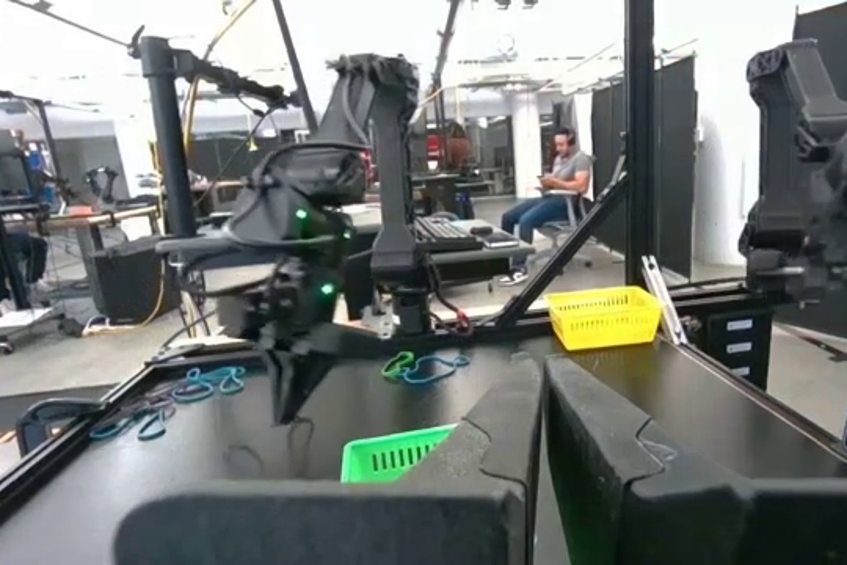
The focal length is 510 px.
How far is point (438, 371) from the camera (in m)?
0.675
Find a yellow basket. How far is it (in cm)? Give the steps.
Location: (604, 316)
Edges: (553, 323), (661, 311)
Apparent size = sqrt((661 - 553)^2 + (323 - 311)^2) = 109 px
Actual size ≈ 15.3 cm
Distance = focal length * actual size / apparent size = 510 * 15.3 / 109 = 71.6 cm
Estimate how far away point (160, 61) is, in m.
0.730
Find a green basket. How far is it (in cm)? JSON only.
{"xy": [377, 457], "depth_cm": 40.4}
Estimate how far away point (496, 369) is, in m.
0.669
